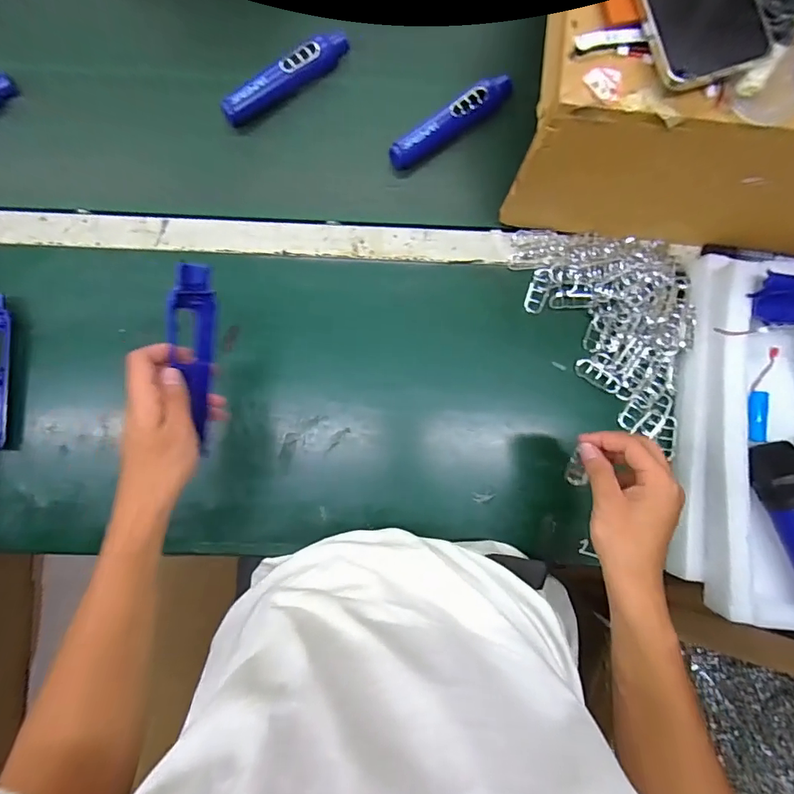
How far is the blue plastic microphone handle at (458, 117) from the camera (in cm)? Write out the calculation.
Endpoints: (391, 164), (511, 80)
Real size ~ 17.7 cm
Apparent size = sqrt((511 - 391)**2 + (164 - 80)**2) = 146 px
Focal length ~ 470 px
Distance = focal length * real size / apparent size = 470 * 17.7 / 146 = 57.0 cm
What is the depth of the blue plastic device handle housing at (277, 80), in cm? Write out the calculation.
Endpoints: (224, 116), (347, 38)
Real size ~ 17.6 cm
Apparent size = sqrt((347 - 224)**2 + (116 - 38)**2) = 146 px
Distance = focal length * real size / apparent size = 470 * 17.6 / 146 = 56.7 cm
